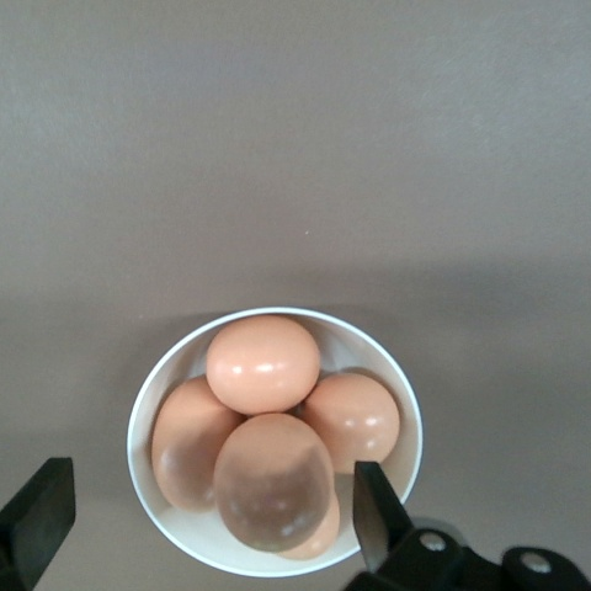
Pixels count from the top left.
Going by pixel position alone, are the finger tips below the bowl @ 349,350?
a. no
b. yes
b. yes
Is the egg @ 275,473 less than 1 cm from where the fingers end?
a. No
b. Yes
a. No
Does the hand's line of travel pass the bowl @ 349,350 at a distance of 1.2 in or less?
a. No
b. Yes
a. No
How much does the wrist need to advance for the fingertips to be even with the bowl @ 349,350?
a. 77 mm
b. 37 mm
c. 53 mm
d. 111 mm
b. 37 mm
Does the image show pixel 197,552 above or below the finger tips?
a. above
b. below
b. below
